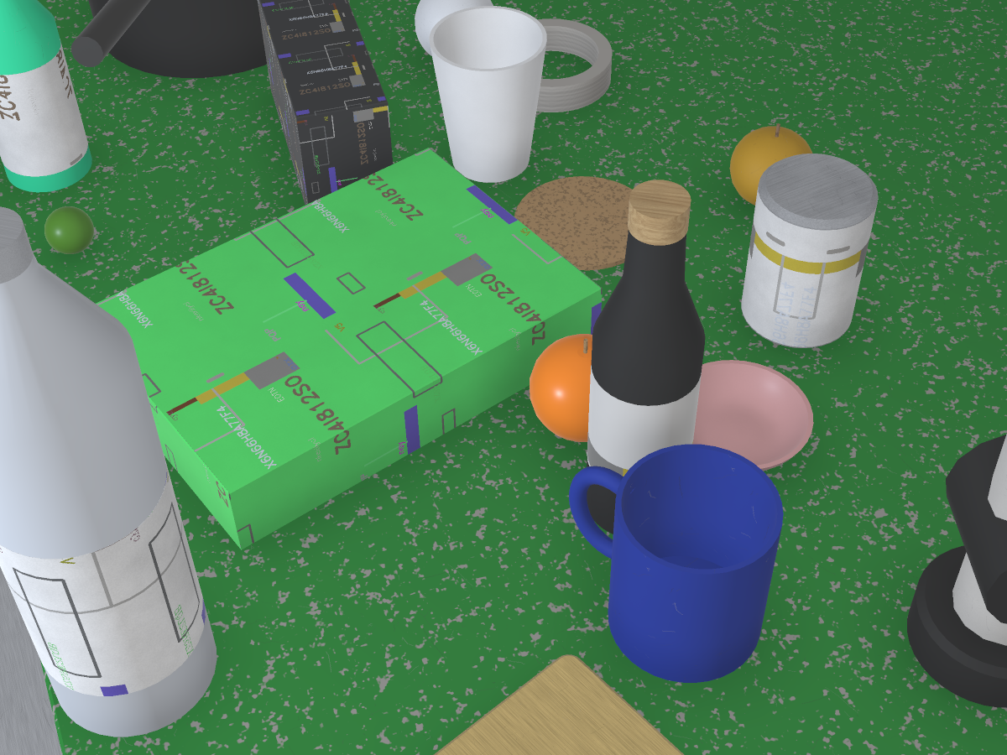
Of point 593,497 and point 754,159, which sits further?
point 754,159

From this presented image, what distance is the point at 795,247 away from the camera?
90.2cm

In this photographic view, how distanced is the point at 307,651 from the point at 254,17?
577mm

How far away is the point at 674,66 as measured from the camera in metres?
1.19

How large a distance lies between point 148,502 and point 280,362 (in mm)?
229

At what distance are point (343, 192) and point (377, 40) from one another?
0.27 metres

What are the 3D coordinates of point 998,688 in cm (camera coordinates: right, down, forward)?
(25.7, 16.2, 75.8)

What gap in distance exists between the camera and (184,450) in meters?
0.85

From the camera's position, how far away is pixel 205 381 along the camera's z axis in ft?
2.88

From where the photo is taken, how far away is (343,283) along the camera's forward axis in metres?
0.94

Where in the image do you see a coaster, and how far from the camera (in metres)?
(580, 219), 1.054 metres

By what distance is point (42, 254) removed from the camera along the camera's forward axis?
3.413 feet

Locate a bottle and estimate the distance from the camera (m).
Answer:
[644,346], 0.750 m

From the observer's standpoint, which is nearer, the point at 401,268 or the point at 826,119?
the point at 401,268

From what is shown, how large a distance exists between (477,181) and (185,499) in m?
0.35

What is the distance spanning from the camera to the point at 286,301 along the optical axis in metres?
0.93

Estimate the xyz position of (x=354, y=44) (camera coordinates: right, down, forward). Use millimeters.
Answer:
(-107, -241, 1051)

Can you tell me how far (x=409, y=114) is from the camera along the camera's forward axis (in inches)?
45.37

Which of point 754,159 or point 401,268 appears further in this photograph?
point 754,159
